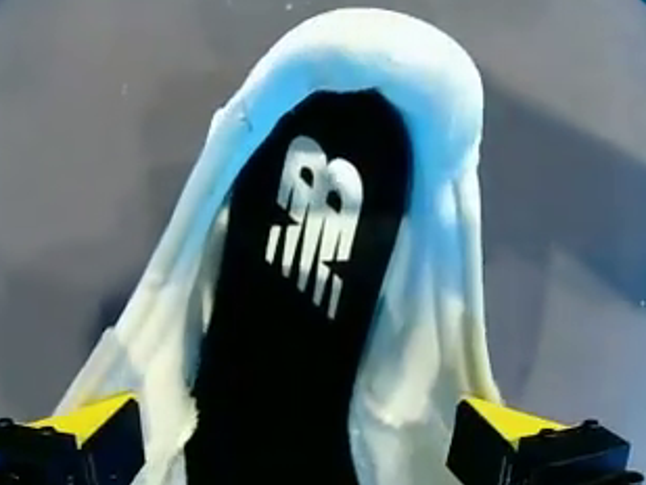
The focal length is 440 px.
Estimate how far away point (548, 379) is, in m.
0.219
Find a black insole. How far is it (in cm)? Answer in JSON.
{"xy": [302, 358], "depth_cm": 15.3}
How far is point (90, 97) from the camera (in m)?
0.172
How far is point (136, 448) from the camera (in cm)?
10.3
